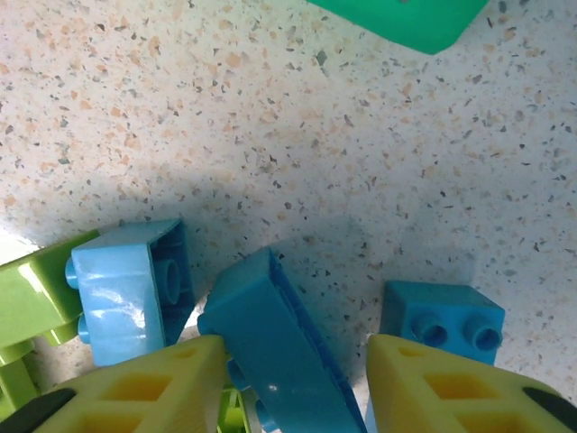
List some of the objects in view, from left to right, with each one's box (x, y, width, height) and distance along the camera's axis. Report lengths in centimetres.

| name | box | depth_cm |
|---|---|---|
| green toy block | [0, 230, 98, 136] | 8.6 |
| blue toy block | [66, 219, 129, 147] | 8.6 |
| blue toy block | [198, 248, 168, 185] | 9.2 |
| blue toy block | [380, 281, 125, 84] | 10.7 |

